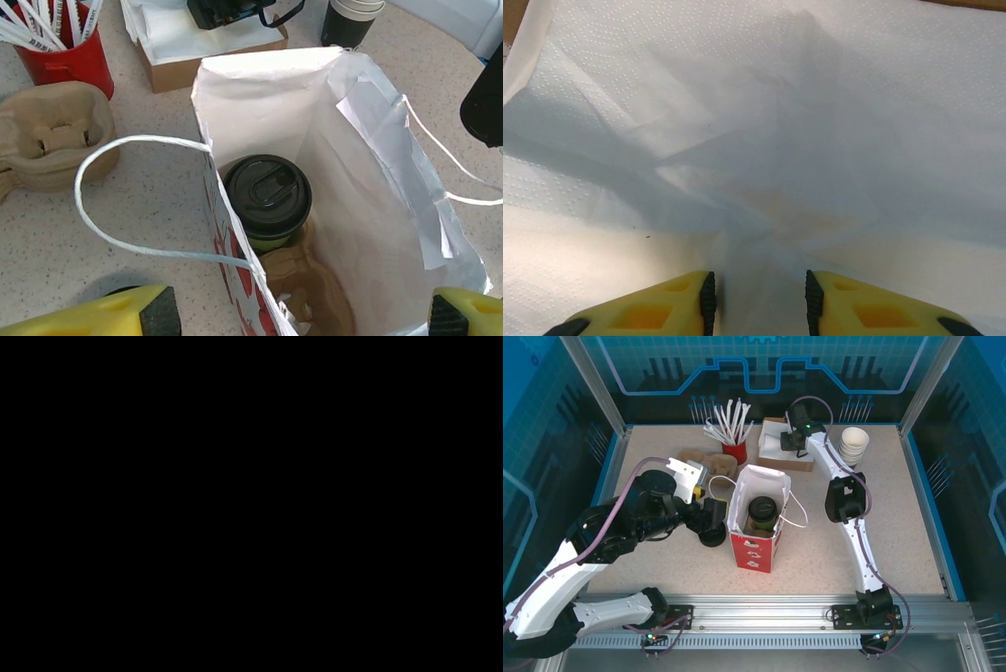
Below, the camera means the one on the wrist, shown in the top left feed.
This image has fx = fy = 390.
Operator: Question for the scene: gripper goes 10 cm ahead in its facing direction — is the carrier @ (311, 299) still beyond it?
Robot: Yes
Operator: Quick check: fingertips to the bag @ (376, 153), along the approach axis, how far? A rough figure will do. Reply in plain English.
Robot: The bag @ (376, 153) lies ahead of the gripper tips, along the gripper axis, by 22 cm.
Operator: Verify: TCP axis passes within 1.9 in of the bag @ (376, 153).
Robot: No
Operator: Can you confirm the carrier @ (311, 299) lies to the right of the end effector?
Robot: Yes
